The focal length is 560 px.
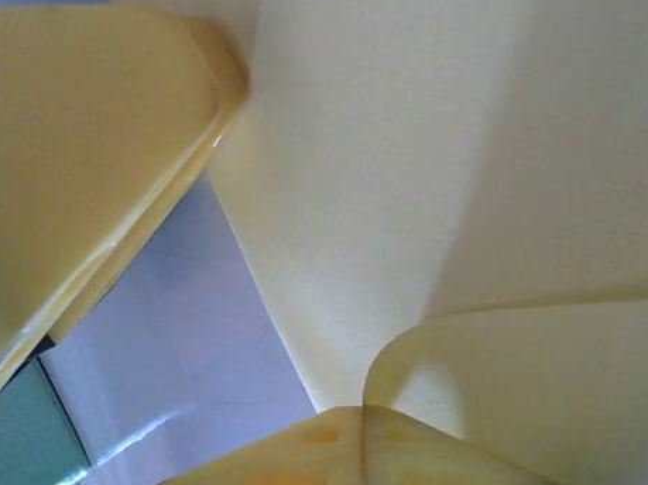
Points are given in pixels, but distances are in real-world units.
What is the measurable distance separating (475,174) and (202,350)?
0.111 meters

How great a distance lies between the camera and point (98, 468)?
0.410m

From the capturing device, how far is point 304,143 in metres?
0.087

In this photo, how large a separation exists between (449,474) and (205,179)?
7.4cm

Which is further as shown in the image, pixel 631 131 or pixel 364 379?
pixel 364 379

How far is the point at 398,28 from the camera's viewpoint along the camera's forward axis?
0.065 meters

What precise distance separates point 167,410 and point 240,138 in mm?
142

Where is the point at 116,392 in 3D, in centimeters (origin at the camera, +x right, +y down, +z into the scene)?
(-9.5, 6.9, 26.1)

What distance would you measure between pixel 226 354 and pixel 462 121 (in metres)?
0.101

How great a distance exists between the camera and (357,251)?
0.088 meters

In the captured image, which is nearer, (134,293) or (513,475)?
(513,475)

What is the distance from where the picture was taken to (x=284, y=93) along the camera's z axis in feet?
0.280

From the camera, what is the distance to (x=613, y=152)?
5.3 cm

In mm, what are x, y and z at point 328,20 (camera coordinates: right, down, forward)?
(1, -29, 73)

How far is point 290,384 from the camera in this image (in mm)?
125

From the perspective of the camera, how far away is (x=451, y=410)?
8.7 cm

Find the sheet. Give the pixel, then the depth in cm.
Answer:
(470, 110), 6.2 cm
